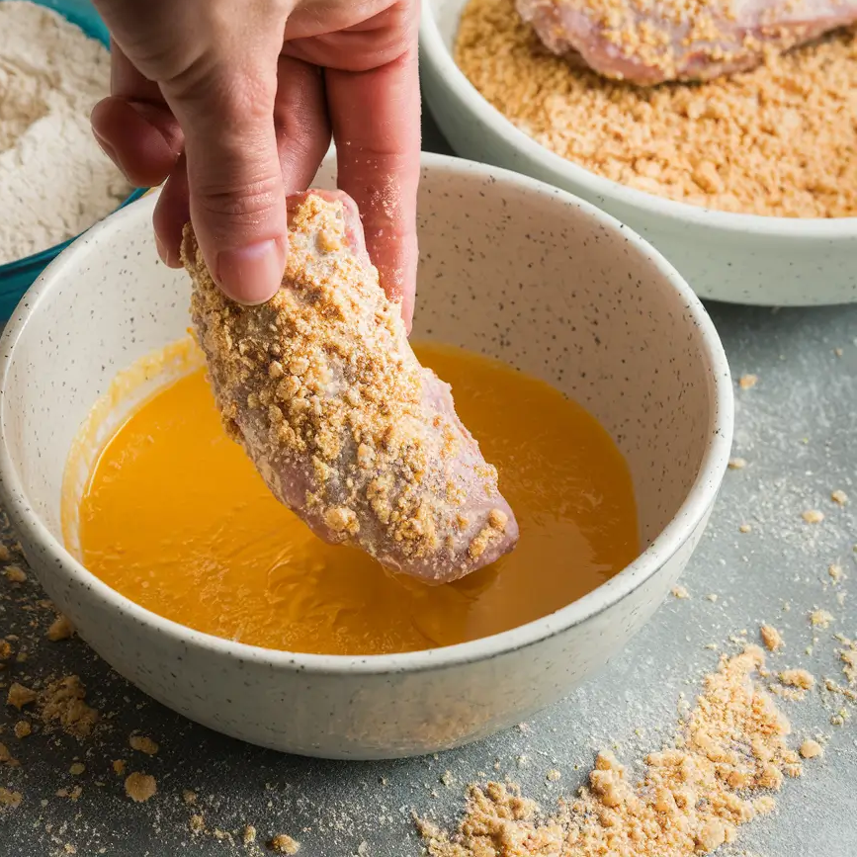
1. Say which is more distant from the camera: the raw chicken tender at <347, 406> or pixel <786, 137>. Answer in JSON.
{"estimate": "pixel <786, 137>"}
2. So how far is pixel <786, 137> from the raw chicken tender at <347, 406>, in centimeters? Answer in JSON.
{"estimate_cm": 22}
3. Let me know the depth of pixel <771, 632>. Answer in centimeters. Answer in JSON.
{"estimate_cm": 51}
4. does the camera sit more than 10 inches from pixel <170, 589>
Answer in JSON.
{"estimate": true}
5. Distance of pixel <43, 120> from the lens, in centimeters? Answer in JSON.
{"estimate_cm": 61}
